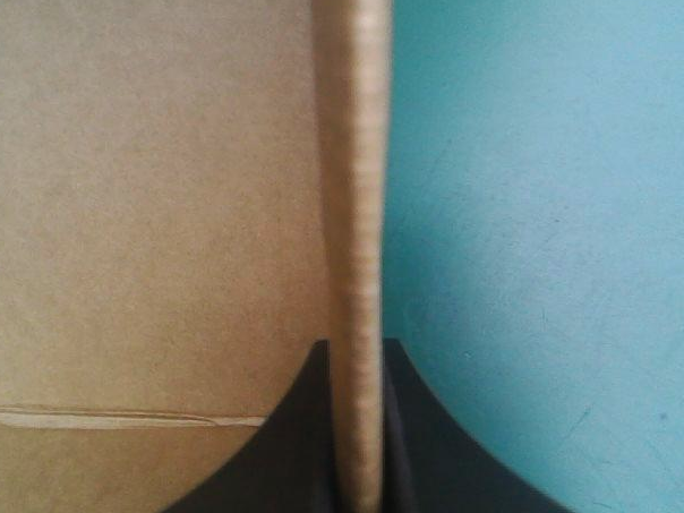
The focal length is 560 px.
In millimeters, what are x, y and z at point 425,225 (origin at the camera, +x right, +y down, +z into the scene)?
(51, -19, 342)

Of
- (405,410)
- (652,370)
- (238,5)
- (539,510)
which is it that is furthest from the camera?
(652,370)

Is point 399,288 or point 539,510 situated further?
point 399,288

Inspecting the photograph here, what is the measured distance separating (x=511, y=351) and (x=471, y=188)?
0.324 feet

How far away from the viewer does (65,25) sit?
153 millimetres

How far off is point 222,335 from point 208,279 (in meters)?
0.019

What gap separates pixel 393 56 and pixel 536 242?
15.2 cm

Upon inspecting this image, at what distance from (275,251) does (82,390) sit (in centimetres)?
8.0

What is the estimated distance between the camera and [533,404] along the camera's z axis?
312 millimetres

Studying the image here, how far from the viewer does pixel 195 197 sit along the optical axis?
0.163 m

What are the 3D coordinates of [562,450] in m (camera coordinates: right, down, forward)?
(0.118, 0.104, 0.306)

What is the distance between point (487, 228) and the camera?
33.3cm

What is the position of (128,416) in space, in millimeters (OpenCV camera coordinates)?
(-69, 52, 186)

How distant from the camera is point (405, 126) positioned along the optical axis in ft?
1.163

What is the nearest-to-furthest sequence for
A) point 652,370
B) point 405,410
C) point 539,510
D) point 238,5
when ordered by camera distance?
point 539,510
point 405,410
point 238,5
point 652,370

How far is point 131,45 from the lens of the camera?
15.3cm

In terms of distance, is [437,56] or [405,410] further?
[437,56]

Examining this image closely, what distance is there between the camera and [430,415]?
8.8cm

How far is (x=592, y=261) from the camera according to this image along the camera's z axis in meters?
0.317

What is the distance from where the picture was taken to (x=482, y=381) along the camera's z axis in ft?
1.050

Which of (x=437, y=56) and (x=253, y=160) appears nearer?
(x=253, y=160)

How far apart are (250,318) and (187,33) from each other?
8.3 centimetres

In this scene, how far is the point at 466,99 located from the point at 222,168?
23.1 cm
